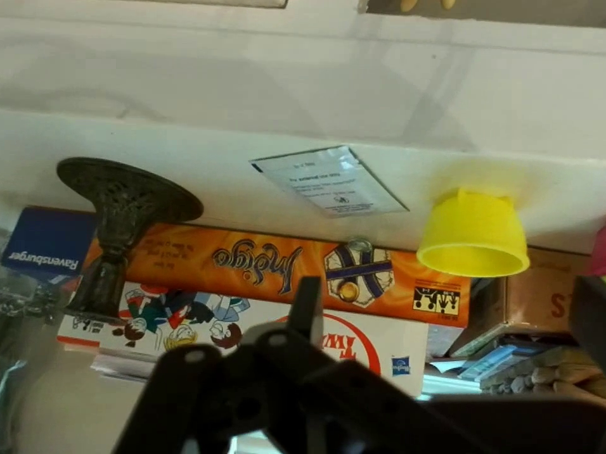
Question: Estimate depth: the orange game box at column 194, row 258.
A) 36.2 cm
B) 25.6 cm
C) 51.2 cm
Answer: A

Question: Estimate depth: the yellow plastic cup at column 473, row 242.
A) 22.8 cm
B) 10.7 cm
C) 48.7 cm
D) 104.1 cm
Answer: A

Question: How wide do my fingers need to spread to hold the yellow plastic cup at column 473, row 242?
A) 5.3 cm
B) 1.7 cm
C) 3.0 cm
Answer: A

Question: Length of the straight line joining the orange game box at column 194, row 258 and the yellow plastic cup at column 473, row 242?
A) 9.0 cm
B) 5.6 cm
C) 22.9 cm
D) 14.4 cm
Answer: C

